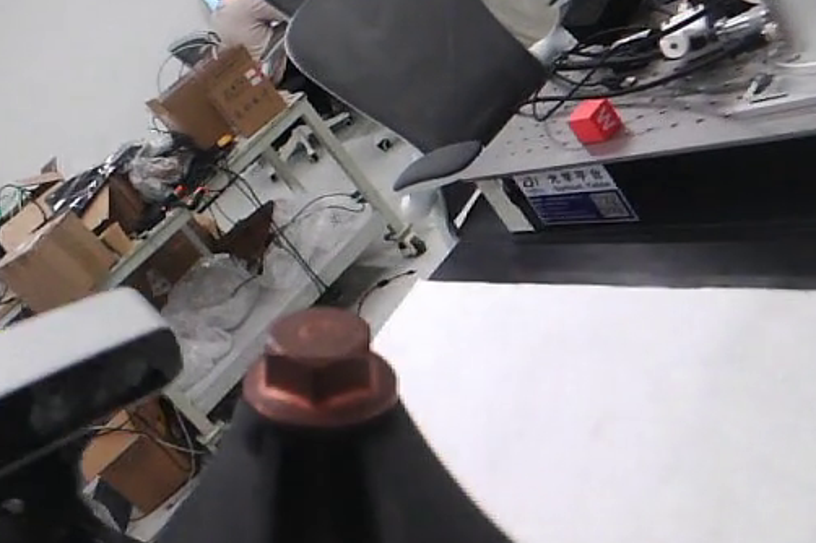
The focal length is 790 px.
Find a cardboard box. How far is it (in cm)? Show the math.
Pixel: (132, 462)
Endpoints: (117, 490), (155, 439)
Apparent span = √((155 − 117)² + (490 − 439)²) = 64 px
Real span ≈ 19.9 cm
Depth = focal length × real span ÷ apparent span = 790 × 19.9 ÷ 64 = 245.6 cm
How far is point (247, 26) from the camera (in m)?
2.948
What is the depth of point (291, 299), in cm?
241.7
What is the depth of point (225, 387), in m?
2.460
